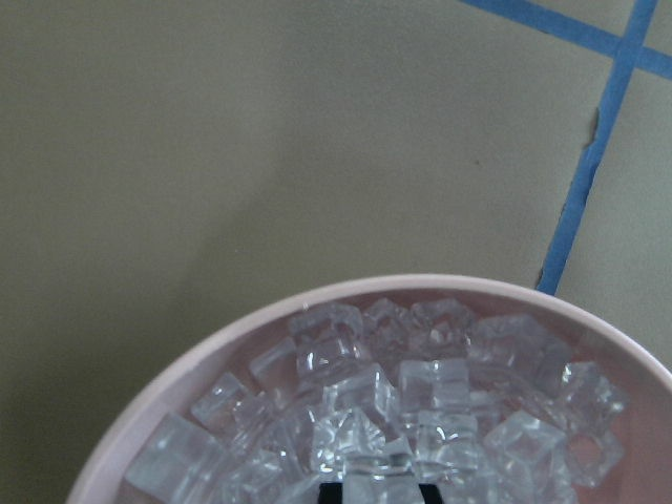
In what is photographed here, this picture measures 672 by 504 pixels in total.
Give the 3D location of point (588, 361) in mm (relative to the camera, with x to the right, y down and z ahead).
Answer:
(81, 36, 156)

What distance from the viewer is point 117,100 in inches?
8.19

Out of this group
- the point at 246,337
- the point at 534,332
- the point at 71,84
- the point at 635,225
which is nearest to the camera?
the point at 534,332

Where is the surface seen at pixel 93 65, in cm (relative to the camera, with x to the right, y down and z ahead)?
(-10.4, -7.9, 20.6)

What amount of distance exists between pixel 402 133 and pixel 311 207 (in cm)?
5.2

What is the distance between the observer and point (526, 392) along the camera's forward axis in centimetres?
17.0

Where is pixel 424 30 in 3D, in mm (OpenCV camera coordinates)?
(38, -97, 214)

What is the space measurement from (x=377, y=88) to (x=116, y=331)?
15.9 centimetres

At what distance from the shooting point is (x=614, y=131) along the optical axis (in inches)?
8.80

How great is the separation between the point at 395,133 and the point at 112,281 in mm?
142

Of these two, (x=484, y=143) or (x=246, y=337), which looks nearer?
(x=246, y=337)

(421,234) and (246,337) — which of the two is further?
(421,234)

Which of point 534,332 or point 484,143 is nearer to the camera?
point 534,332

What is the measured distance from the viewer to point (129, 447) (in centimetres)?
13.8

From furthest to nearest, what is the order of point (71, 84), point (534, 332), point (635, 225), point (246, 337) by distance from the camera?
point (635, 225) > point (71, 84) > point (246, 337) > point (534, 332)

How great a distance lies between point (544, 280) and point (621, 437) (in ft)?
0.254

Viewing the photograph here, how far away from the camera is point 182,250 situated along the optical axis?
0.708ft

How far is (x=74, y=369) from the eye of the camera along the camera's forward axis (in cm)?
21.7

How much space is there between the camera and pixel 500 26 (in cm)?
21.6

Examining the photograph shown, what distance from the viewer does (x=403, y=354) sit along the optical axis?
18.1cm

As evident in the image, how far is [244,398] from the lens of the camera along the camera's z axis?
181 millimetres

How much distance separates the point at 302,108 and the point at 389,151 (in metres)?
0.043
